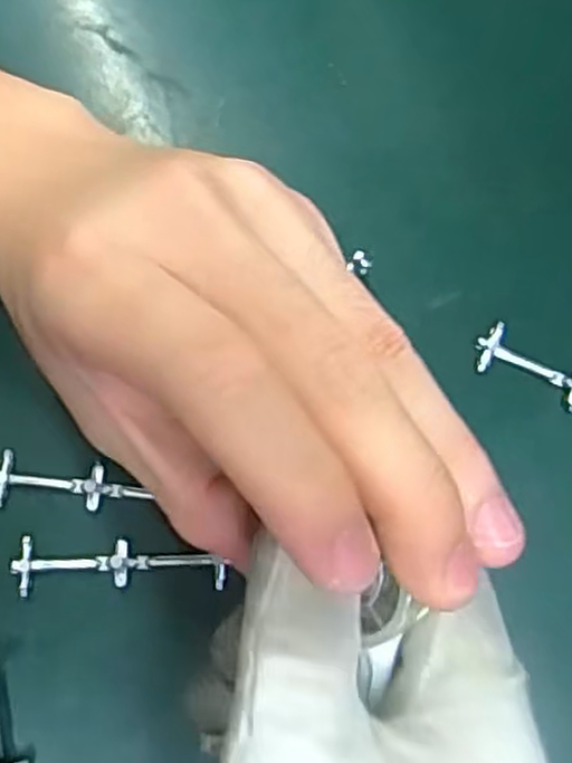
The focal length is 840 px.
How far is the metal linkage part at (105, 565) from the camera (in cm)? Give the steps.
Edges: (9, 566), (228, 566)
True size: about 7.2 cm
Apparent size = 228 - 9 = 219 px
Distance from the camera = focal length * true size / apparent size = 840 * 7.2 / 219 = 27.6 cm
